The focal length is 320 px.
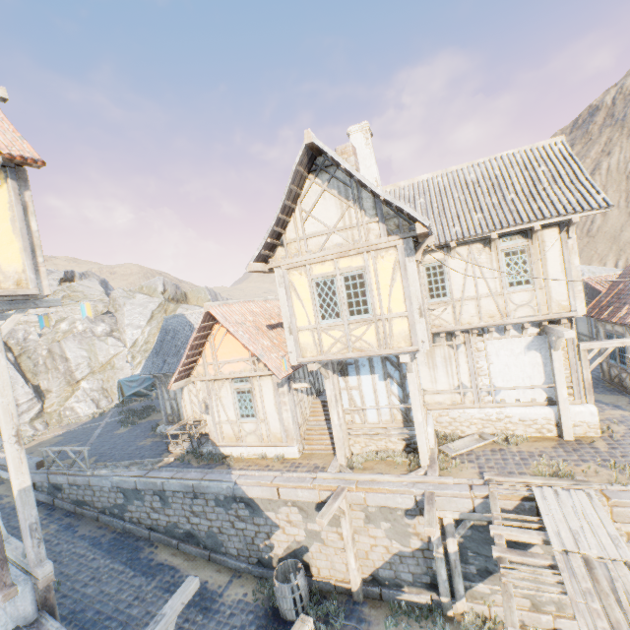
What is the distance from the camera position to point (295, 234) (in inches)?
366

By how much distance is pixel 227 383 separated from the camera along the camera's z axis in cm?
1302

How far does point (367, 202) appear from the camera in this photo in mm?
8508

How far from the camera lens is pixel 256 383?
12547mm

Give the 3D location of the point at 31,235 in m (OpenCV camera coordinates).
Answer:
(-6.57, -1.84, 7.31)

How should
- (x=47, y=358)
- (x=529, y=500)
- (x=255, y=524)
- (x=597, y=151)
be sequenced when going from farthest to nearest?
(x=597, y=151)
(x=47, y=358)
(x=255, y=524)
(x=529, y=500)

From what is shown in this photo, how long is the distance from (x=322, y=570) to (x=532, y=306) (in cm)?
1078

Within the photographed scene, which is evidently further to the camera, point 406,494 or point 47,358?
point 47,358

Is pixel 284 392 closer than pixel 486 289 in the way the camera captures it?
No

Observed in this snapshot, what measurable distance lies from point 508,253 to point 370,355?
5817mm

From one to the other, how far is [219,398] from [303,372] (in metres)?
3.70

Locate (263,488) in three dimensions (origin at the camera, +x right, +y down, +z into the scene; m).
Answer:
(-1.71, 5.74, 10.41)

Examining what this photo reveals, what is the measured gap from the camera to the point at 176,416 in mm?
17203

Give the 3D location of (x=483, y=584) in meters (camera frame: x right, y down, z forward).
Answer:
(4.50, 7.18, 8.40)

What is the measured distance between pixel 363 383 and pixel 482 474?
437 centimetres

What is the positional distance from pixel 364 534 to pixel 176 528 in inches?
293

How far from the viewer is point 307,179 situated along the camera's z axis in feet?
29.6

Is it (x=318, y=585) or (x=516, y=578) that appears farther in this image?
(x=318, y=585)

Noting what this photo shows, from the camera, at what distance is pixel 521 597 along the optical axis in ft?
26.6

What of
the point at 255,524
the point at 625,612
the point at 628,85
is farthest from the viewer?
the point at 628,85

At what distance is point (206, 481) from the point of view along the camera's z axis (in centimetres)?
1125

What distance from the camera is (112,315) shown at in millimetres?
39125

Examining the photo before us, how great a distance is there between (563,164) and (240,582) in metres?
17.6
